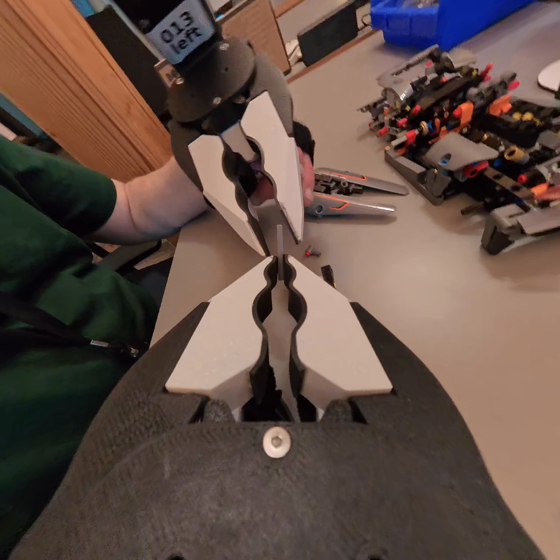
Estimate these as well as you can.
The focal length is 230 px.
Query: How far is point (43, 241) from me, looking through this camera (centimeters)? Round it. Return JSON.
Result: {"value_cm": 25}
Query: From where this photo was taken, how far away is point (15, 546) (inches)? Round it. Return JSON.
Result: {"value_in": 7}
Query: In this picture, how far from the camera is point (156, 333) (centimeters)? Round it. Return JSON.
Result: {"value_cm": 27}
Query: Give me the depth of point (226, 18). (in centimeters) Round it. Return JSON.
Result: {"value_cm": 49}
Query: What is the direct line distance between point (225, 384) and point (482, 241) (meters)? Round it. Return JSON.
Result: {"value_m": 0.20}
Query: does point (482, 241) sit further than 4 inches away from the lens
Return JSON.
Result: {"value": true}
